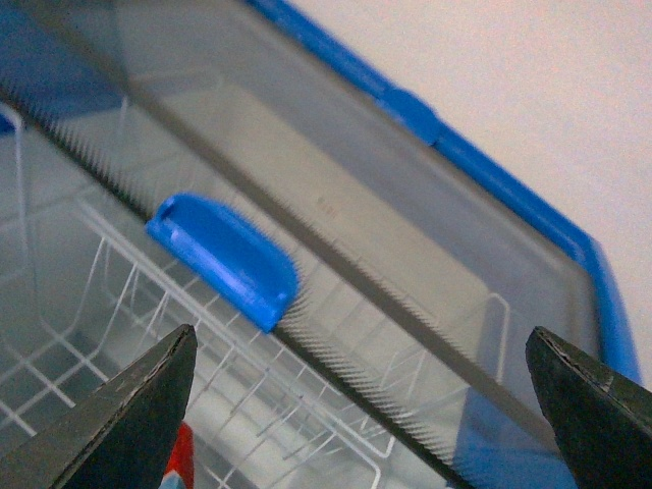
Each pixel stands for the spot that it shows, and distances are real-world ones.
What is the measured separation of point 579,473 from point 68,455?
0.096m

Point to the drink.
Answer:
(179, 459)

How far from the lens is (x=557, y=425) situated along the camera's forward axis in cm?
8.9

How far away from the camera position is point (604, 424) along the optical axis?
7.6cm

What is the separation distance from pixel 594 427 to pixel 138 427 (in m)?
0.088

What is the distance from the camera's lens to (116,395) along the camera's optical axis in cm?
7.4

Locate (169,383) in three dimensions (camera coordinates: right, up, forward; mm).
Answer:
(-33, -28, 85)

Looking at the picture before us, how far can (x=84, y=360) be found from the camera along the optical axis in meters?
0.413

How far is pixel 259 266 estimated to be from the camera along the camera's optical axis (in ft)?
0.738

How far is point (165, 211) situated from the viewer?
22.6 cm

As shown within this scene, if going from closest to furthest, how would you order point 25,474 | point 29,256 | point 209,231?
point 25,474 → point 209,231 → point 29,256

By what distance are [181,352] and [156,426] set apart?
0.052 ft

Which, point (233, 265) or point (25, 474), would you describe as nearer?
point (25, 474)

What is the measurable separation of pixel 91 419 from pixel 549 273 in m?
0.473

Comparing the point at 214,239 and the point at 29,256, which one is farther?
the point at 29,256

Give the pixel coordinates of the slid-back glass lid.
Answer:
(387, 213)

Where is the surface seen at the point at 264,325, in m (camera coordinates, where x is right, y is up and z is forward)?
(-0.033, -0.041, 0.218)

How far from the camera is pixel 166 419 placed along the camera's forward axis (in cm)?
8.5

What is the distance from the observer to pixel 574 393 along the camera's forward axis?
0.274ft
